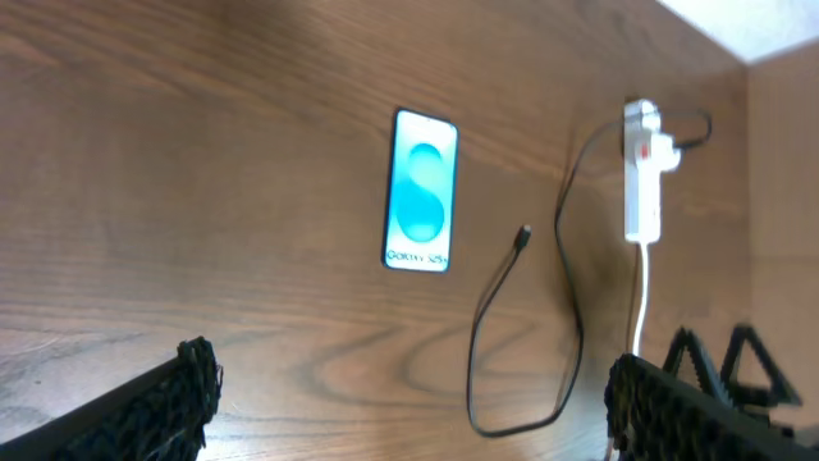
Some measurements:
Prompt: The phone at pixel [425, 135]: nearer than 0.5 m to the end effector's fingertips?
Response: yes

